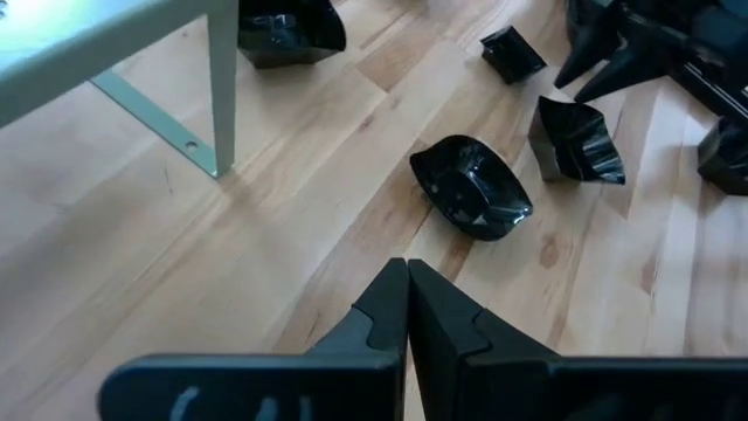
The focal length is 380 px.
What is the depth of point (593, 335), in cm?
31.1
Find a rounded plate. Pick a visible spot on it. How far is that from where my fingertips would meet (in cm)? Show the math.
Where the fingertips would meet: at (411, 280), depth ~ 11.0 cm
Rounded plate: at (470, 191), depth ~ 29.6 cm
Forward = object depth - fingertip depth = 29.6 - 11.0 = 18.6 cm
Right of the fingertips ~ 6.3 cm
Down from the fingertips ~ -3.7 cm
Distance = sqrt(forward**2 + right**2 + down**2) = sqrt(18.6**2 + 6.3**2 + (-3.7)**2) = 20.0 cm
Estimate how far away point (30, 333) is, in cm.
18.8
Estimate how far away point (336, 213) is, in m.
0.27
